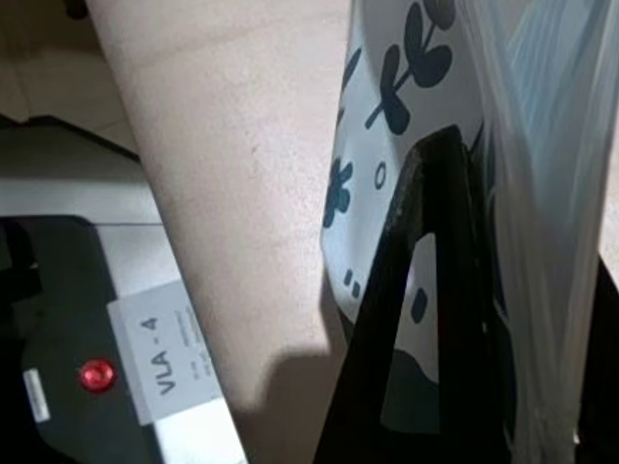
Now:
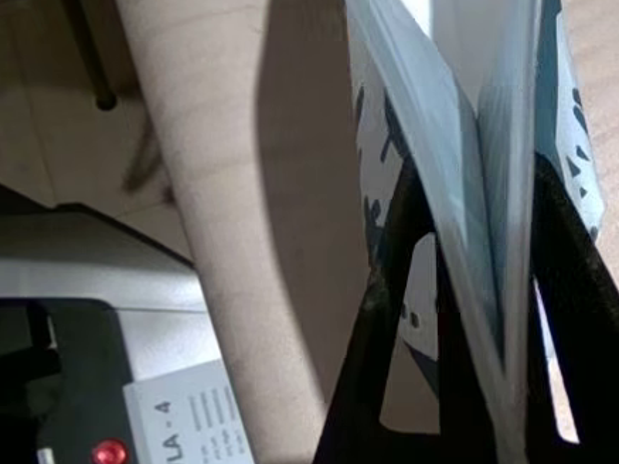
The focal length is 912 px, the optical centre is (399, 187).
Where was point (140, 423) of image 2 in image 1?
[127, 341]
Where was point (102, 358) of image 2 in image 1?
[84, 276]
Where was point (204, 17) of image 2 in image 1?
out of view
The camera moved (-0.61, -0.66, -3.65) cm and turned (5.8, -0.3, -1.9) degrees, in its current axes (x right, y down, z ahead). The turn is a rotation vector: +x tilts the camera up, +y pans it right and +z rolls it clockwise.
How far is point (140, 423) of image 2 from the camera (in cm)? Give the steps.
Same point in image 1: (127, 341)
Lens distortion: small
With the camera's turn undone = (127, 341) rotated by (-5.8, 0.3, 1.9) degrees = (120, 428)
Parallax in x = 120 - 140 = -20 px
Pixels from centre = 120 - 399 = -279 px
Depth = (focal length · move right - pixels from centre · move ahead) / parallax = (912 · (-0.61) - (-279) · (-3.65)) / (-20) = (-556.32 - 1018.35) / (-20) = -1574.67 / (-20) = 78.7 cm
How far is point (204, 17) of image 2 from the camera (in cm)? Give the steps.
Same point in image 1: out of view, so can't triangulate
Estimated depth ≈ 31.4 cm
